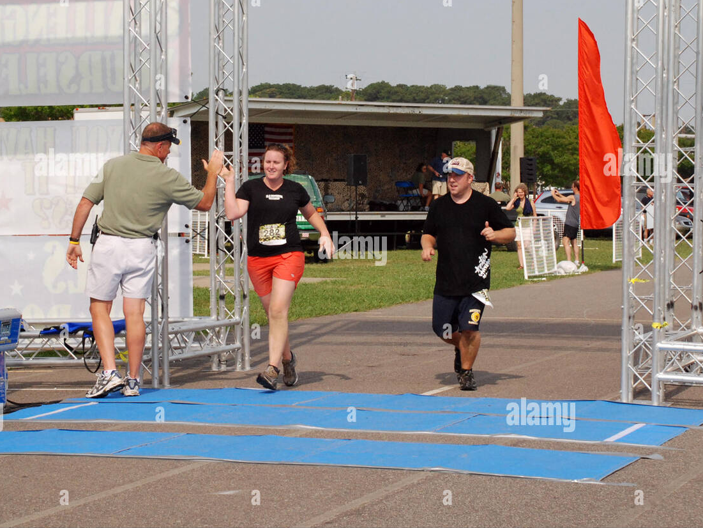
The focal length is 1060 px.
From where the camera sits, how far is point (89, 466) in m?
6.40

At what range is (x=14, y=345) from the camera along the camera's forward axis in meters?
8.50

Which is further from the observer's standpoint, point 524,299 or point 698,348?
point 524,299

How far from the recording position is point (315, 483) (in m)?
5.88

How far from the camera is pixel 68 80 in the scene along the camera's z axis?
10.5 meters

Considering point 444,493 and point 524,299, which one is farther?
point 524,299

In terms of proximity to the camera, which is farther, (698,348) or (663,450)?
(698,348)

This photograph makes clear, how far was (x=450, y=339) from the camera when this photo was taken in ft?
30.7

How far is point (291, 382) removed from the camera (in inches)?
372

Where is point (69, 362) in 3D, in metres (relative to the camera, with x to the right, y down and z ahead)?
(-2.65, 0.93, 10.01)

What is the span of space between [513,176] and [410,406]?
25891 mm

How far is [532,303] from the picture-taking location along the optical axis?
55.2 ft

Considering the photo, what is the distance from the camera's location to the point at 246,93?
10345 mm

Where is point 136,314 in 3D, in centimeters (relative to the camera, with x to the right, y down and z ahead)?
(-180, 42, 890)

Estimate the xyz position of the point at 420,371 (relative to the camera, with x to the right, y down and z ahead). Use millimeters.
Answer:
(666, 1039, 10259)

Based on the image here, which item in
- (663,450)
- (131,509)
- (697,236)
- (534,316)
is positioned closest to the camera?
(131,509)

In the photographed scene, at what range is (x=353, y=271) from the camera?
926 inches

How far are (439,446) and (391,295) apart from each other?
11142 millimetres

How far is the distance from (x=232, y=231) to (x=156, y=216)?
158cm

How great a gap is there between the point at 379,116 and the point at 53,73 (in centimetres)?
2376

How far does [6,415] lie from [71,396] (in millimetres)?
979

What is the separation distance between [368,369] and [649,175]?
3.37 meters

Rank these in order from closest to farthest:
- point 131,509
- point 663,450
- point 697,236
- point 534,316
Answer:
point 131,509 < point 663,450 < point 697,236 < point 534,316
